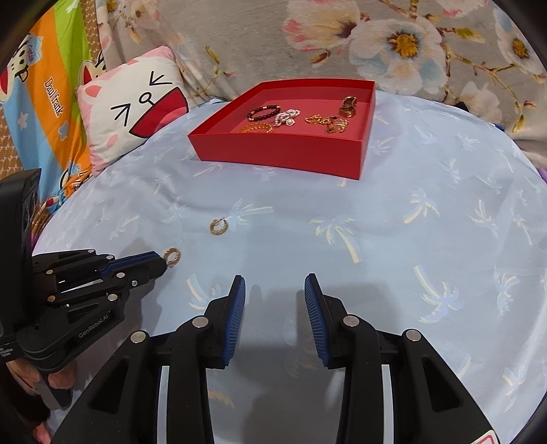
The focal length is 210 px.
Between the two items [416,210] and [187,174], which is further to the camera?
[187,174]

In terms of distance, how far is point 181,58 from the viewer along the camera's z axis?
46.3 cm

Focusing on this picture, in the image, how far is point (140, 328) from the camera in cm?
13.5

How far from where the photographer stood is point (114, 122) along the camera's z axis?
15.53 inches

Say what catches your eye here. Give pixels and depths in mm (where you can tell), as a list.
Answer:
- red tray (277, 150): 229 mm
- cat-face cushion (133, 113): 413 mm
- gold hoop earring (171, 256)

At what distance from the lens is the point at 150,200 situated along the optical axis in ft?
0.838

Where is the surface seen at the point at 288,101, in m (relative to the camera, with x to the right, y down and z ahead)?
(0.030, -0.272, 0.389)

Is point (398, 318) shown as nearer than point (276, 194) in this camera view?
Yes

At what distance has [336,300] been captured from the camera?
95mm

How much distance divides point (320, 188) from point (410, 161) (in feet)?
0.426

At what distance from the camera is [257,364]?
11.1cm

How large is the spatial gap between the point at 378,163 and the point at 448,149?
0.449 ft

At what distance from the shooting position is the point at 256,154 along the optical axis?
248mm

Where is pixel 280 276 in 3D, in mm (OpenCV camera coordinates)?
(4, 34, 152)

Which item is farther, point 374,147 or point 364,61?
point 364,61

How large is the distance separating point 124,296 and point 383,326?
0.169m

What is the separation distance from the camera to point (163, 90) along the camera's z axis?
43.9 centimetres

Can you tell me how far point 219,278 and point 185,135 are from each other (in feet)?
1.304
